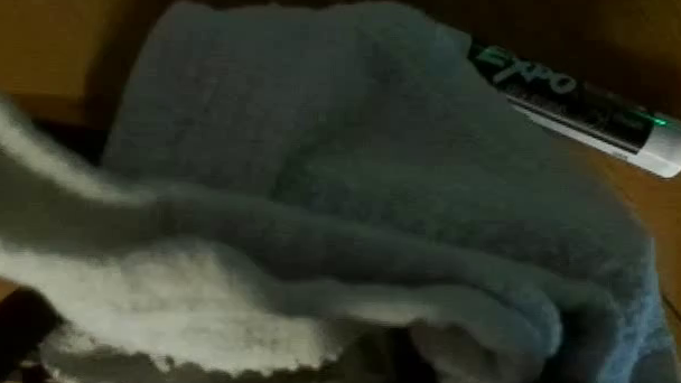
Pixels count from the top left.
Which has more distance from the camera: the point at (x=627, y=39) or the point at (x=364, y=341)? The point at (x=627, y=39).
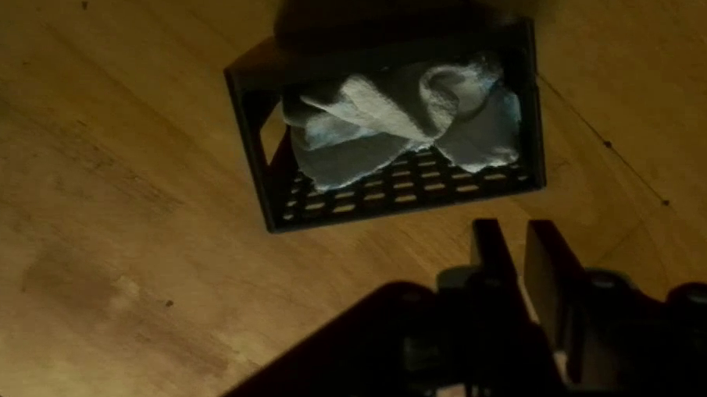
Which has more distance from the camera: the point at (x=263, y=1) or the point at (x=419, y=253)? The point at (x=419, y=253).
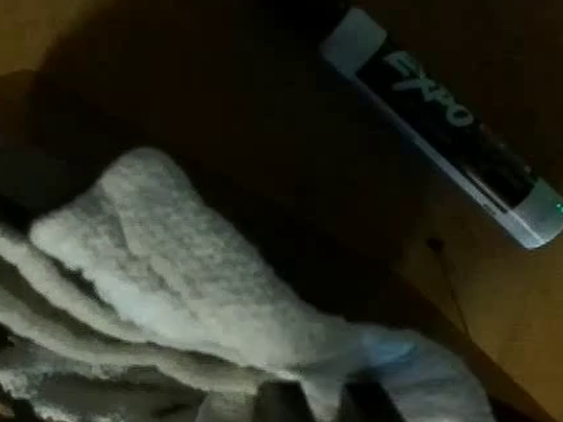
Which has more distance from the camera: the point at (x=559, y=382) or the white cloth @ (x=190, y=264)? The point at (x=559, y=382).
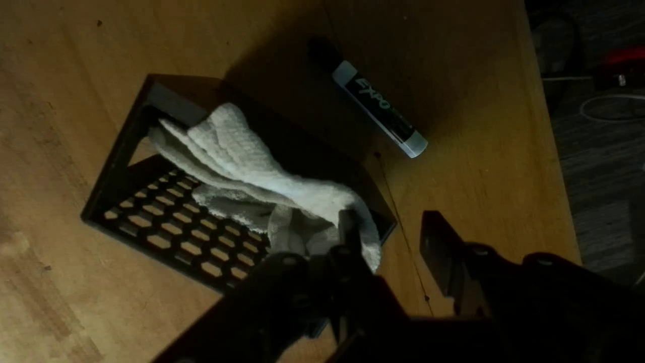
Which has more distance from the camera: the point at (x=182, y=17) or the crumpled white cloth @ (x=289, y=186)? The point at (x=182, y=17).
